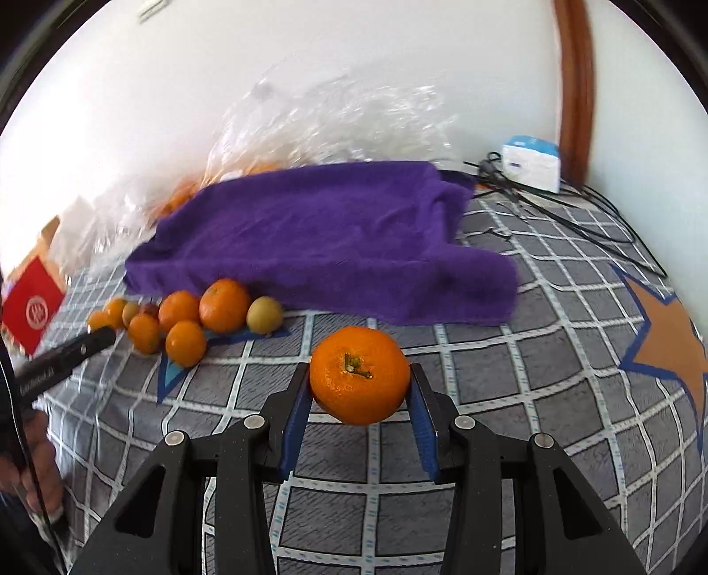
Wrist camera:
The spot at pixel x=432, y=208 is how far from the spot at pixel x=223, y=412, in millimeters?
209 millimeters
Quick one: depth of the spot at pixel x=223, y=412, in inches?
5 inches
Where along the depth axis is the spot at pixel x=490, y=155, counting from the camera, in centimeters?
39 centimeters
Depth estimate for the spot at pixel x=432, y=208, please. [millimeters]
207 millimeters
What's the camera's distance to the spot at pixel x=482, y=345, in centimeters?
15 centimeters
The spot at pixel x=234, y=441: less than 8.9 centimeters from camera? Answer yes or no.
yes
